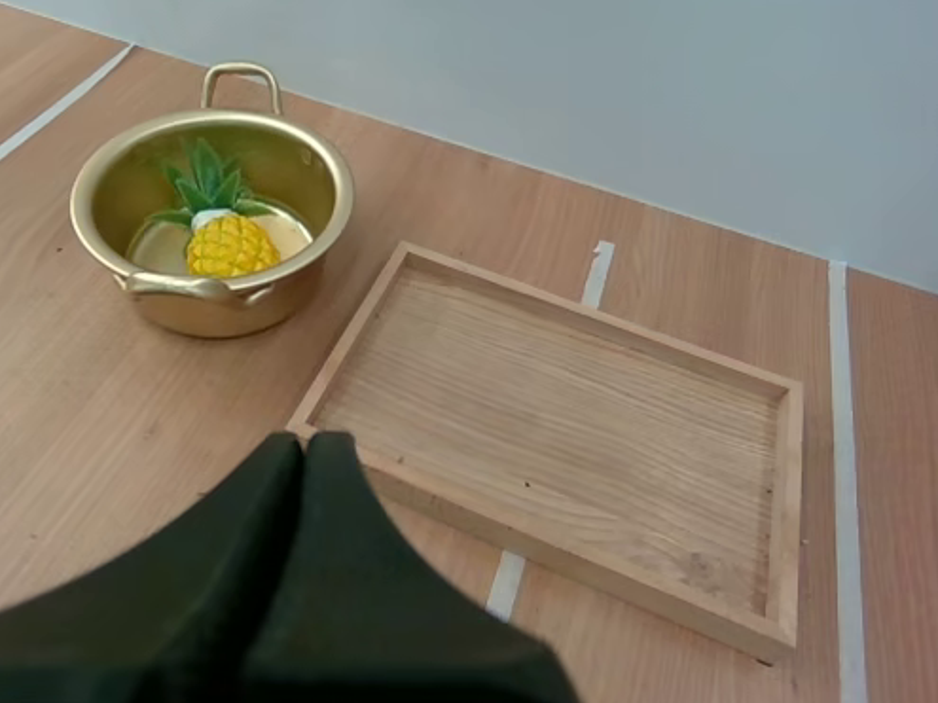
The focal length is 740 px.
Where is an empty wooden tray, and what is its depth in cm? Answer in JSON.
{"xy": [567, 432], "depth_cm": 41.3}
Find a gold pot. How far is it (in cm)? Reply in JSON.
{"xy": [182, 307], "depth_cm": 41.3}
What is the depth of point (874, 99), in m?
0.455
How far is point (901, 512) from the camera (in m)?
0.403
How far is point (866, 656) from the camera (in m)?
0.350
